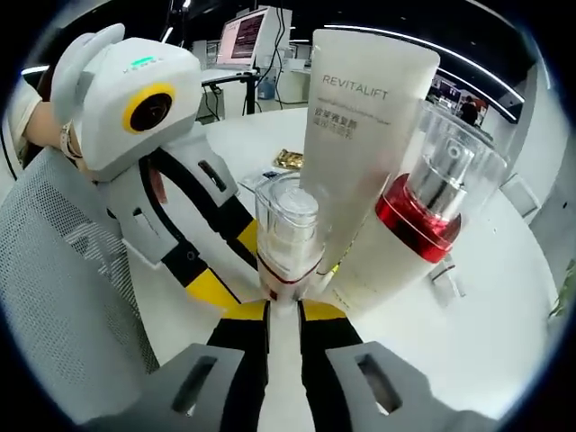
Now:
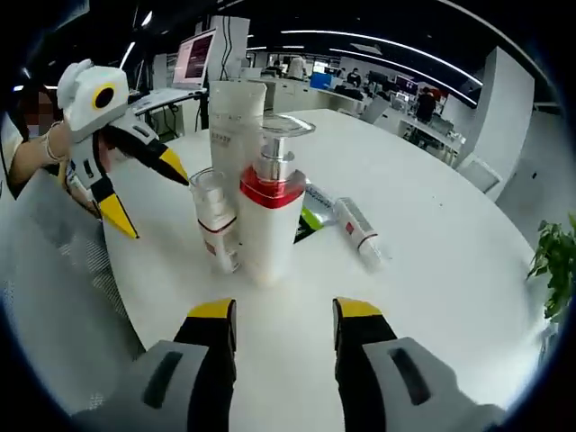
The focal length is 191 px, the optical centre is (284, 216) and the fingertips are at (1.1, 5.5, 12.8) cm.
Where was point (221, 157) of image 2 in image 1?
[331, 151]
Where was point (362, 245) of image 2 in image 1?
[440, 276]
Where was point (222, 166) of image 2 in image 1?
[329, 166]
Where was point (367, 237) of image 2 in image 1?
[447, 268]
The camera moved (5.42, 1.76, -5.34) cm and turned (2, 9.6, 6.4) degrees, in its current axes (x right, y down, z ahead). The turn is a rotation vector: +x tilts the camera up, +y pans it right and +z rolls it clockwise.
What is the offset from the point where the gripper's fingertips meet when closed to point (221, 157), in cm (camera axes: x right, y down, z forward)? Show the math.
In image 1: (331, 151)
Lens distortion: too large to triangulate
Estimated depth ≈ 14.3 cm
Right of the camera ≈ -5.1 cm
Down from the camera ≈ -4.7 cm
From the fingertips = (right, down, depth) - fingertips = (-5.1, -4.7, 14.3) - (1.1, 5.5, 12.8) = (-6.2, -10.2, 1.5) cm
Between the fingers? no
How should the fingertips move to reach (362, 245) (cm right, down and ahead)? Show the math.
In image 1: (440, 276)
Lens distortion: too large to triangulate
Estimated depth ≈ 23.7 cm
Right of the camera ≈ 10.3 cm
Down from the camera ≈ 3.8 cm
From the fingertips = (right, down, depth) - fingertips = (10.3, 3.8, 23.7) - (1.1, 5.5, 12.8) = (9.2, -1.7, 10.9) cm
Between the fingers? no
